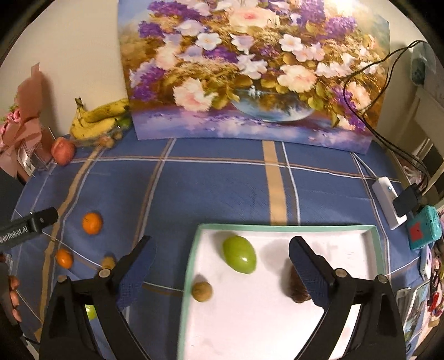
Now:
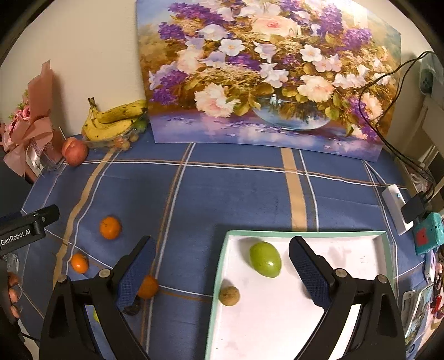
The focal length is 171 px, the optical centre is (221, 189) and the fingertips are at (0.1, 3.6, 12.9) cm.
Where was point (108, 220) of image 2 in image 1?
[90, 216]
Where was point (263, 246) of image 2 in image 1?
[236, 240]
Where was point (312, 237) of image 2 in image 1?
[293, 231]
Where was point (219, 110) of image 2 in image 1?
[198, 104]
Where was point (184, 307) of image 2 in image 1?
[156, 301]
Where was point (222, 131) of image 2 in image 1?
[202, 125]
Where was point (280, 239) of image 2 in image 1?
[256, 234]
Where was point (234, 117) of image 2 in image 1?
[213, 110]
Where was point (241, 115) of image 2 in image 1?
[220, 109]
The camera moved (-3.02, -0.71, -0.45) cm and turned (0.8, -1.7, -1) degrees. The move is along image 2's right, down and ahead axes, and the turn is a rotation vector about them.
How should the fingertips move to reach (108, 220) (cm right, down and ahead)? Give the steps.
Match in image 1: (90, 216)
Lens distortion: too large to triangulate
Depth by eye ≈ 23.5 cm
Right of the camera ≈ -18.6 cm
Down from the camera ≈ 5.1 cm
From the fingertips = (right, down, depth) - fingertips = (-18.6, 5.1, 23.5) - (0.1, 3.6, 12.9) = (-18.7, 1.5, 10.6) cm
Would closing now pinch that exact spot? no
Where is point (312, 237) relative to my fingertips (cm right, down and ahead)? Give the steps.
Match in image 1: (293, 231)
Lens distortion: too large to triangulate
Depth by eye ≈ 21.6 cm
Right of the camera ≈ 13.3 cm
Down from the camera ≈ 7.0 cm
From the fingertips = (right, down, depth) - fingertips = (13.3, 7.0, 21.6) - (0.1, 3.6, 12.9) = (13.2, 3.4, 8.7) cm
Would closing now pinch that exact spot? no
